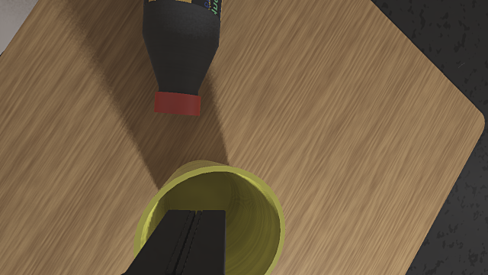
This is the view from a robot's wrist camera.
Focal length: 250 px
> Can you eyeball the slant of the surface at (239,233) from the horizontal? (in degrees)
81
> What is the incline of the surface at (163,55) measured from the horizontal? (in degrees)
38
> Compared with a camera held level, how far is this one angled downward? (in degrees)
73
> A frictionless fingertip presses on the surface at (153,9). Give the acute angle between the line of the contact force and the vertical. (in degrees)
45
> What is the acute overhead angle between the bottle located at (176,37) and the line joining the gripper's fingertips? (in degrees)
85
